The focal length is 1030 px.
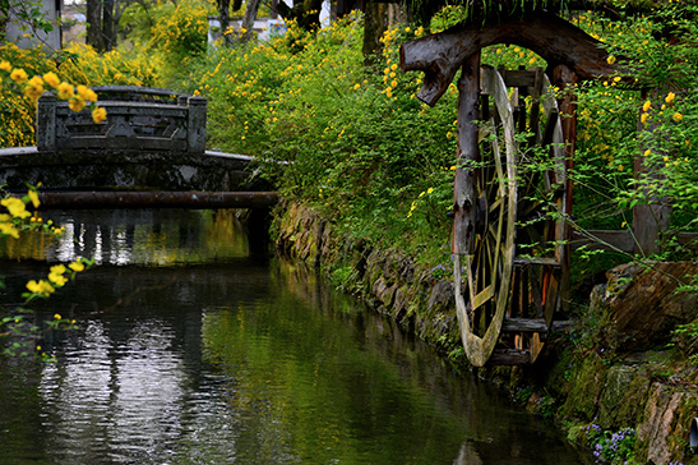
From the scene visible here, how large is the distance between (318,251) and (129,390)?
7915 mm

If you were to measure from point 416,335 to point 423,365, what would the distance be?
4.25ft

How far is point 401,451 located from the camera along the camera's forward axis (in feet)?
26.0

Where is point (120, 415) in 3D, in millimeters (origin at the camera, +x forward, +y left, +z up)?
(8492, 1915, -1537)

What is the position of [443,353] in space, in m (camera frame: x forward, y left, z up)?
(11.16, -1.02, -1.31)

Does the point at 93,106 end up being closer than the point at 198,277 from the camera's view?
Yes

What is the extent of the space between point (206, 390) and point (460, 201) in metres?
2.97

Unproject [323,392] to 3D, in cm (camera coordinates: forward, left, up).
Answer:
(960, 24, -150)

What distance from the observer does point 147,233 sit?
22.7 metres

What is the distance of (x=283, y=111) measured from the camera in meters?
18.3

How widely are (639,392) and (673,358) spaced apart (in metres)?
0.37

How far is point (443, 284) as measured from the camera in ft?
37.4

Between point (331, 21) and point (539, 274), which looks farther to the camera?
point (331, 21)

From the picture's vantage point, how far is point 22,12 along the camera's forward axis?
10.5 metres

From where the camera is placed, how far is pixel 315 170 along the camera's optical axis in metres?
17.4

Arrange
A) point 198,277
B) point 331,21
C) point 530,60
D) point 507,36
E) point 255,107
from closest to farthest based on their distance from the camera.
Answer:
point 507,36, point 530,60, point 198,277, point 255,107, point 331,21

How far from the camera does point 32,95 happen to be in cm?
378

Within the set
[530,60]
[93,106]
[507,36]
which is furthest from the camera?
[530,60]

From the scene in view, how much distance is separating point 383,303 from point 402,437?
5205 mm

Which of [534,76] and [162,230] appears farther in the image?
[162,230]

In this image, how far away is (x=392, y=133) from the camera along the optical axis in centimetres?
1315

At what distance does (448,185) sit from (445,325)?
155 centimetres

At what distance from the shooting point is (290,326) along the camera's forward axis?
12.8m
